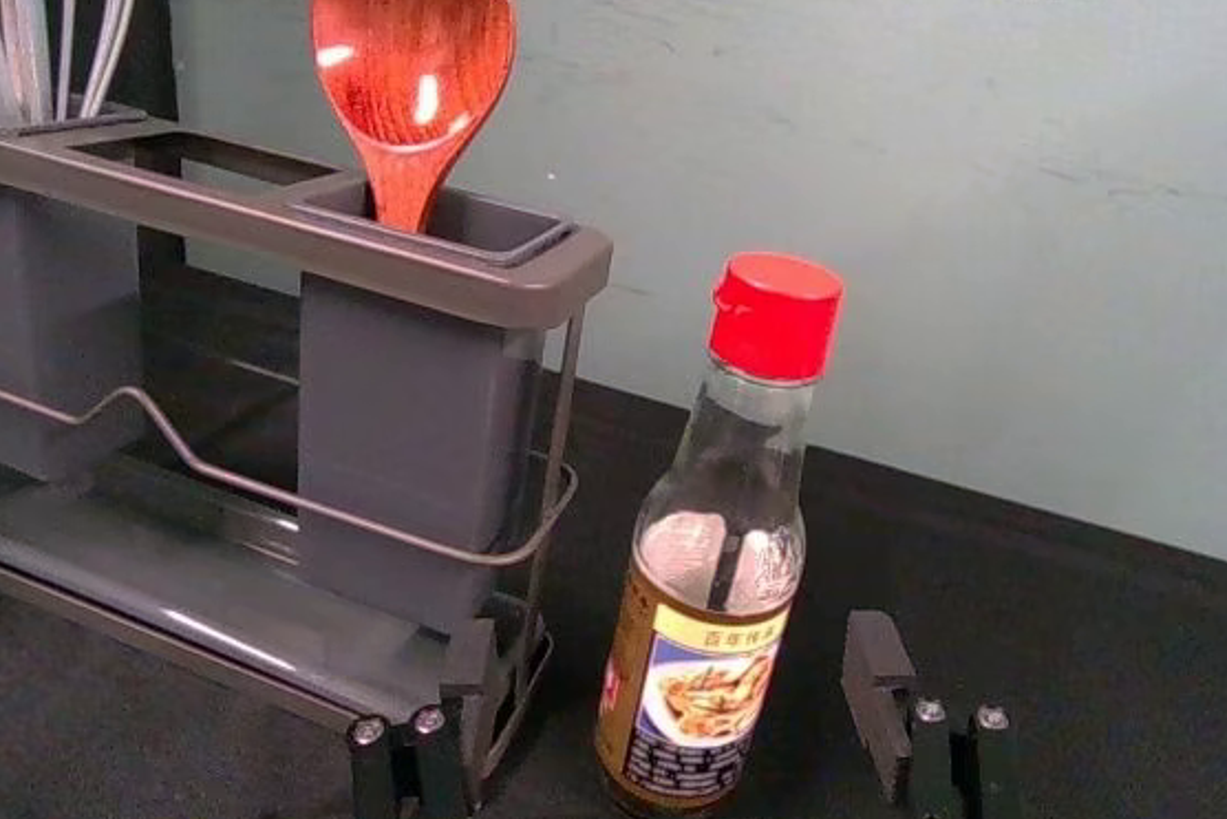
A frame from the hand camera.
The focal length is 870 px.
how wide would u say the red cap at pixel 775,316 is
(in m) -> About 0.029 metres.
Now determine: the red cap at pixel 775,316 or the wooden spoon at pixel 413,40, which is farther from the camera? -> I think the wooden spoon.
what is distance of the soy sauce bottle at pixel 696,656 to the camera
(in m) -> Somewhere near 0.224 metres.
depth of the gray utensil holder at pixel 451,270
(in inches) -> Roughly 8.0 inches.
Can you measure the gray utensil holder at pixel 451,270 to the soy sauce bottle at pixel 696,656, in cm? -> About 11.7 centimetres, straight-line.
